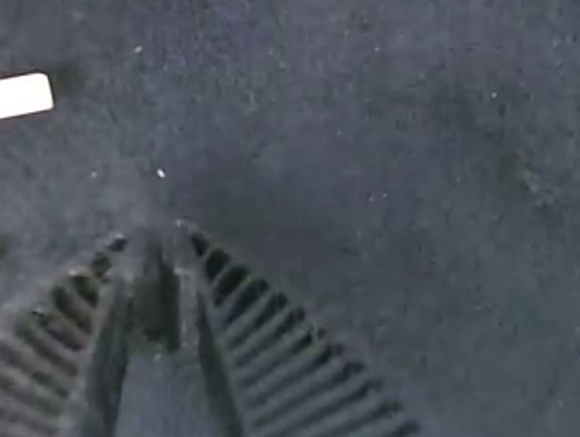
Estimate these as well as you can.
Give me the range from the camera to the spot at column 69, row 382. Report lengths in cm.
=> 9.6 centimetres.
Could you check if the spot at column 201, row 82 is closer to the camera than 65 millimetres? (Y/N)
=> N.
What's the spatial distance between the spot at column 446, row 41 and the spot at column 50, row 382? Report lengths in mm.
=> 89 millimetres.
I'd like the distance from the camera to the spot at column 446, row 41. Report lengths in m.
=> 0.145 metres.
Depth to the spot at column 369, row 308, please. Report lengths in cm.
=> 14.7 centimetres.
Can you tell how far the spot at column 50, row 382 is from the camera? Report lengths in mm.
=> 96 millimetres.
